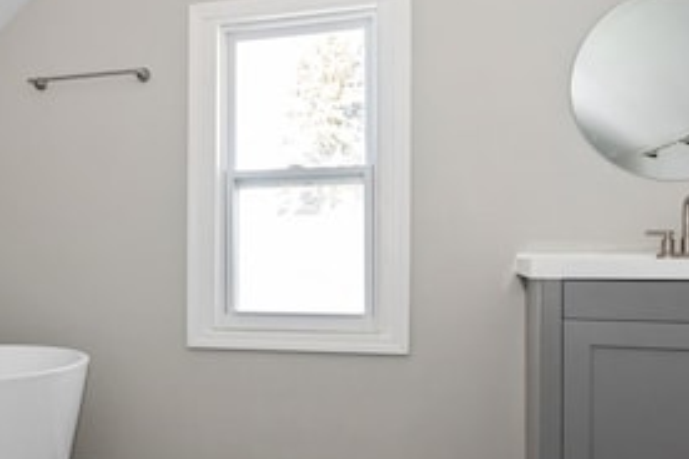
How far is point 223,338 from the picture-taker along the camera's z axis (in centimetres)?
308

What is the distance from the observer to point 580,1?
2.84 m

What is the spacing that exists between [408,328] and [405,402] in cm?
27

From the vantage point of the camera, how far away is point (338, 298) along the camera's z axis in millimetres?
3081

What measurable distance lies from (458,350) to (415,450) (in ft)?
1.29

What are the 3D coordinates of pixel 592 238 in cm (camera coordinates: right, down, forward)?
(80, 3, 282)

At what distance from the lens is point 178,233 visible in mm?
3117

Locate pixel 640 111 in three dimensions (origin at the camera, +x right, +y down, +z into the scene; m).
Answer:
(0.94, -0.39, 2.80)

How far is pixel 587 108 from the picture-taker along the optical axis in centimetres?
283

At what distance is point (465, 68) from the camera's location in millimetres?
2913

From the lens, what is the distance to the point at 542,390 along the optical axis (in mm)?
2288

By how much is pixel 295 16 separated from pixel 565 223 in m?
1.23

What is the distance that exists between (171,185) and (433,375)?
1.23 meters

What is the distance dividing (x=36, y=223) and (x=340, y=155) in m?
1.32

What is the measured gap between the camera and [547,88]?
286 cm

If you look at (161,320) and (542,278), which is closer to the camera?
(542,278)

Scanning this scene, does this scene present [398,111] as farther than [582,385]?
Yes

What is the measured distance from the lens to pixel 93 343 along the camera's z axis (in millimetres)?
3189

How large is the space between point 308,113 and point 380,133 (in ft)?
1.08

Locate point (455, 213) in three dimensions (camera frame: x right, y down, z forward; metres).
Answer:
(0.37, -0.06, 2.92)

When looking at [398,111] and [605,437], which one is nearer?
[605,437]
